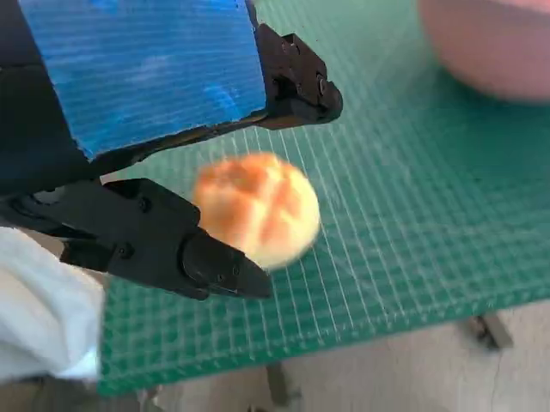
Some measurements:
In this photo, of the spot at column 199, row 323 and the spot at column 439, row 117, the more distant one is the spot at column 439, row 117.
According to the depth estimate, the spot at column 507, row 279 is 189 mm from the camera.
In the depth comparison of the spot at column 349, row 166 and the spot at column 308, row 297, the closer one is the spot at column 308, row 297.
